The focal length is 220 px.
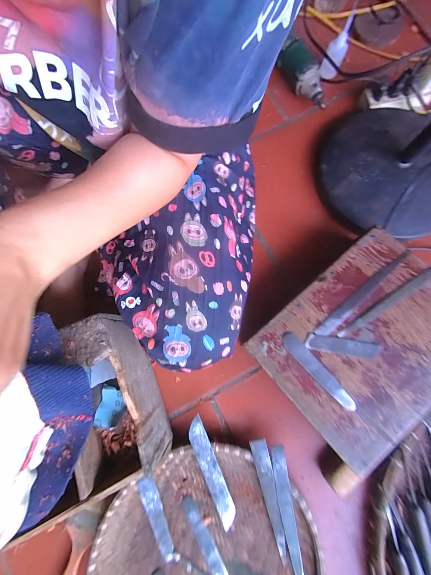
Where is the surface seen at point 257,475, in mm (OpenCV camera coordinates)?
(67, 302, 356)

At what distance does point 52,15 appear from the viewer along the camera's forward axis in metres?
0.151

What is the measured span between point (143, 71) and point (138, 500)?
54.2 cm

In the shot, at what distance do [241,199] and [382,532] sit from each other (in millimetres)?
553

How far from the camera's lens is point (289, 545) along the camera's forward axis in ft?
1.090

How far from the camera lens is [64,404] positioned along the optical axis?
233 millimetres

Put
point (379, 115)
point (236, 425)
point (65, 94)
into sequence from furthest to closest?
point (379, 115) > point (236, 425) > point (65, 94)

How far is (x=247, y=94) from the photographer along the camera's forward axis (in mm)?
183

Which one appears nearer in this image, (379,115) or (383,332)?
(383,332)

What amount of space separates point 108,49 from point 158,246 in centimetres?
17.8

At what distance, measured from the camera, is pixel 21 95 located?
0.202 metres

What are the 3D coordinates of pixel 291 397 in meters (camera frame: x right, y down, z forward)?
(0.109, 0.158, 0.317)

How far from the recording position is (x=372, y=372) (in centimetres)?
31.9

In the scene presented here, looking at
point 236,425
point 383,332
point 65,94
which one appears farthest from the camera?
point 236,425

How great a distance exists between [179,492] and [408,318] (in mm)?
446

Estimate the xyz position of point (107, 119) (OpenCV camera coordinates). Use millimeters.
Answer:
(-104, -160, 212)

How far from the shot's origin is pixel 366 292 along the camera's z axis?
0.341m

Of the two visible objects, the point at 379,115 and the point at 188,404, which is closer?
the point at 188,404

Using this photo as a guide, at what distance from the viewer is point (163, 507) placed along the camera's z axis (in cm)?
35.2

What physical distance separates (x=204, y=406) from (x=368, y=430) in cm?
24.3

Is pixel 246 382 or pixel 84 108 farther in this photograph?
pixel 246 382

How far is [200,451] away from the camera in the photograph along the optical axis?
34.5 cm

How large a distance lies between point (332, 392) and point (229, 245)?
0.829 ft
